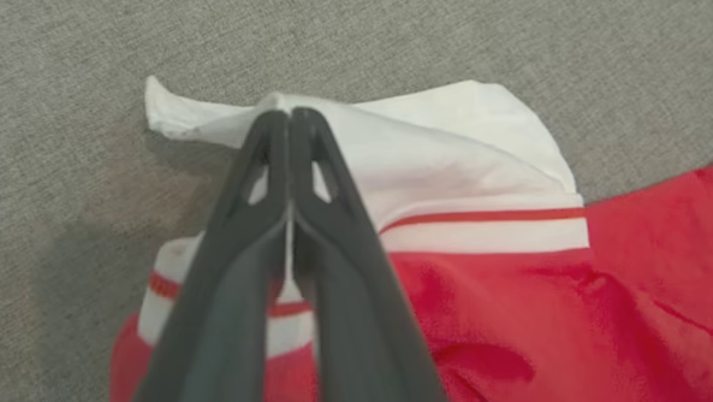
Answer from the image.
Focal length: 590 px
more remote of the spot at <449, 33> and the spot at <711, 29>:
spot at <711, 29>
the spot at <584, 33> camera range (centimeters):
24
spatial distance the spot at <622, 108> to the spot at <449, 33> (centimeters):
8
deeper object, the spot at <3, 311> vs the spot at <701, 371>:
spot at <701, 371>
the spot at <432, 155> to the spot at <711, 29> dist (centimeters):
18
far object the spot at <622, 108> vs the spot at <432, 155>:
spot at <622, 108>
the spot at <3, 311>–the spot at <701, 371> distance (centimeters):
20
